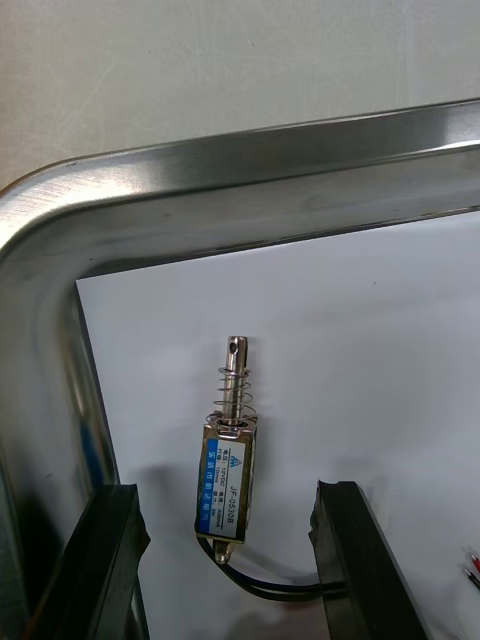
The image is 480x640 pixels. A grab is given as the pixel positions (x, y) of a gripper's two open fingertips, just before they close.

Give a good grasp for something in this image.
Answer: [[160, 449], [288, 456]]

